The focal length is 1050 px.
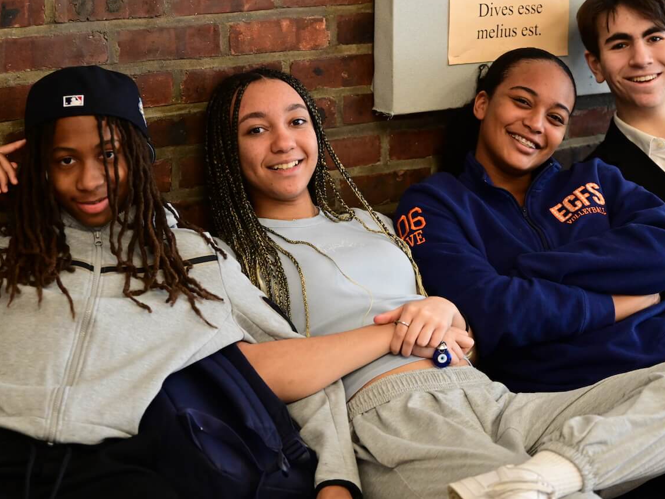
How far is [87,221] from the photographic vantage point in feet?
6.37

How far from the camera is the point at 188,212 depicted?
7.53 ft

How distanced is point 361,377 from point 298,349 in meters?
0.15

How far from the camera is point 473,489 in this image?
61.8 inches

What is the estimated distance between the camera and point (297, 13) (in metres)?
2.33

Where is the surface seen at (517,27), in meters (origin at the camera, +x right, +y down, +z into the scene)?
(0.45, -0.54, 2.54)

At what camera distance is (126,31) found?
214 centimetres

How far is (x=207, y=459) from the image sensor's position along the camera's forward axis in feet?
5.69

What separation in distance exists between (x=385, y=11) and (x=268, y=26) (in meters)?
0.28

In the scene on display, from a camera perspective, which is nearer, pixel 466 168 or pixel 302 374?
pixel 302 374

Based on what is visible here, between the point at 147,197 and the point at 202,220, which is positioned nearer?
the point at 147,197

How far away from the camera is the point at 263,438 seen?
1.80 m

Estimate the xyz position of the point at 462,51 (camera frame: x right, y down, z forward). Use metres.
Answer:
(0.31, -0.47, 2.47)

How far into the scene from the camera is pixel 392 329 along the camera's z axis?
2001 millimetres

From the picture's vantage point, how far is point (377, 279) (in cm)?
214

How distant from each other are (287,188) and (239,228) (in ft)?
0.42

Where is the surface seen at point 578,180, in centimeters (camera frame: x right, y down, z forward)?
(55, -15, 234)

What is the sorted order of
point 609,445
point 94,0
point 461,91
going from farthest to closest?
1. point 461,91
2. point 94,0
3. point 609,445

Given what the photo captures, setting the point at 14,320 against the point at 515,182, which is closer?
the point at 14,320

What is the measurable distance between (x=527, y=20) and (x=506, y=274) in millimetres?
691

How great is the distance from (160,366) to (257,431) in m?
0.20

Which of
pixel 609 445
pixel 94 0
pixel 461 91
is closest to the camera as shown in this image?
pixel 609 445

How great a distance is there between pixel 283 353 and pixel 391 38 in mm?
835
